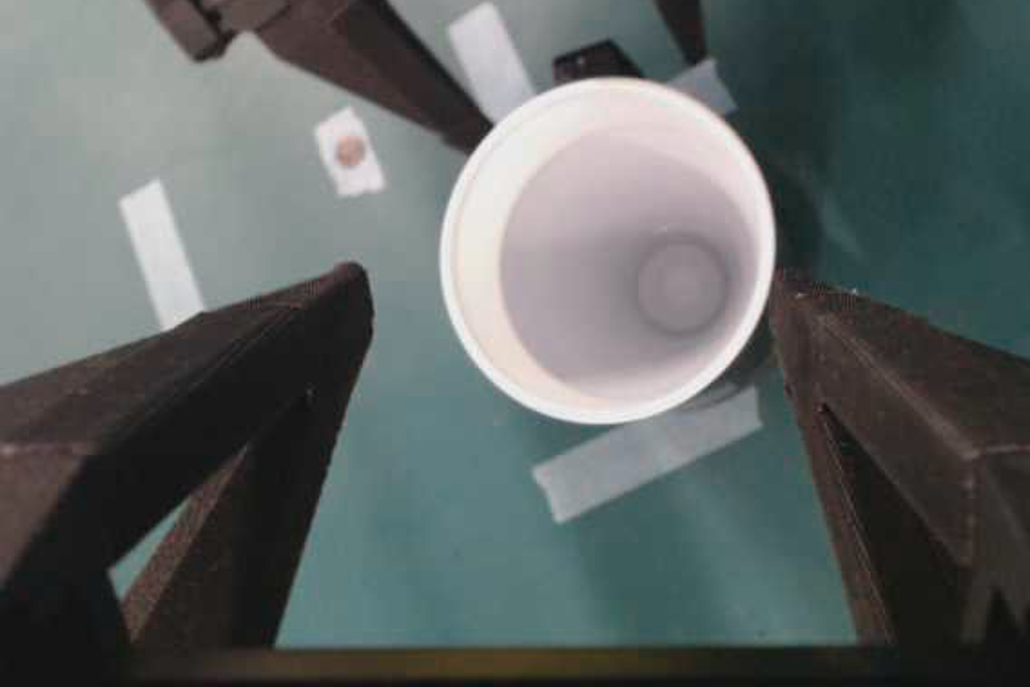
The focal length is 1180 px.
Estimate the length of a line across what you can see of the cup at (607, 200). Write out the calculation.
True span ≈ 7.8 cm
Edges: (607, 78), (607, 425)
Span in pixels = 425 - 78 = 347 px
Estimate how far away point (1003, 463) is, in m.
0.09
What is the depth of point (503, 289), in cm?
28.8
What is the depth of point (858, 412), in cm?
12.1
